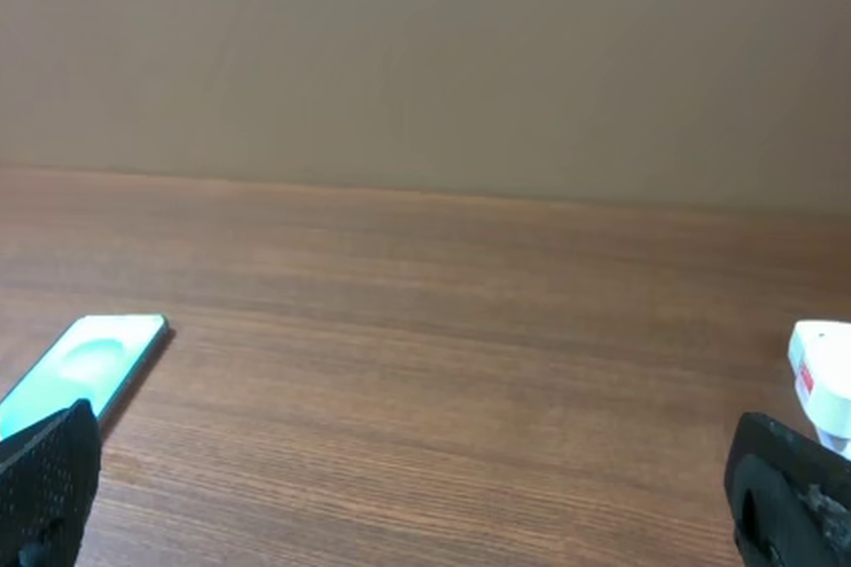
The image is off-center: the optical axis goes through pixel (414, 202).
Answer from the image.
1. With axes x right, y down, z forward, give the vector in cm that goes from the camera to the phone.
(-20.3, 9.9, 41.3)
